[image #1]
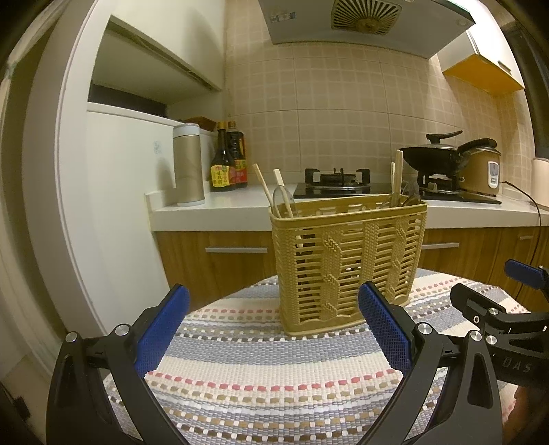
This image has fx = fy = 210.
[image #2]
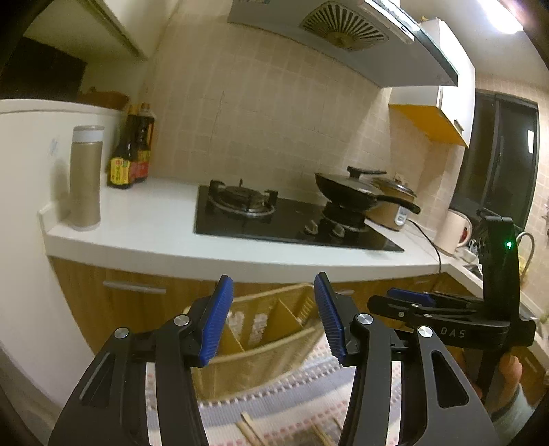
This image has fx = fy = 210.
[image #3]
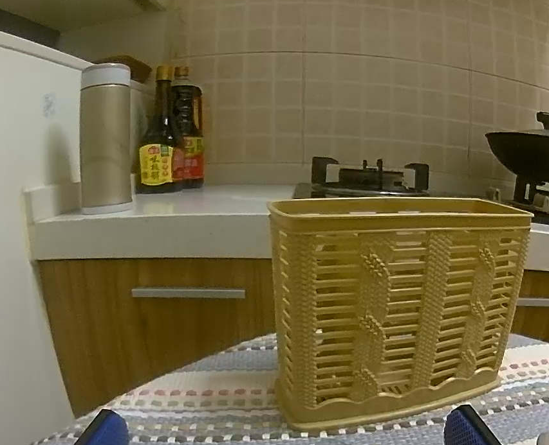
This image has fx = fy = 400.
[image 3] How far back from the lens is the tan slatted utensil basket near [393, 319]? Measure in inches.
9
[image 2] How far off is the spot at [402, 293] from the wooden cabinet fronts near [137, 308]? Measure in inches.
19
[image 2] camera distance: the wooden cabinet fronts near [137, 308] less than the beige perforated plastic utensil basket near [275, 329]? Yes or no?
no
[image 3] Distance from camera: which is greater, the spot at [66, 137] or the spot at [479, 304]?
spot at [66, 137]
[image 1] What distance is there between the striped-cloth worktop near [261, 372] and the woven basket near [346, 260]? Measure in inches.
6
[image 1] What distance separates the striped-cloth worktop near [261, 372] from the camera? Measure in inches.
7
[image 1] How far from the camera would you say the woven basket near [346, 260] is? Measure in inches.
8
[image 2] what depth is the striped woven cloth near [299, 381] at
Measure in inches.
11
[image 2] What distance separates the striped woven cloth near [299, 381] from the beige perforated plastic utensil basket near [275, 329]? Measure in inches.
4
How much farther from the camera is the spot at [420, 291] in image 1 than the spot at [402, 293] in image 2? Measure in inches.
2
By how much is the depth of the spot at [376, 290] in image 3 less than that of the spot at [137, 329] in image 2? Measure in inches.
7
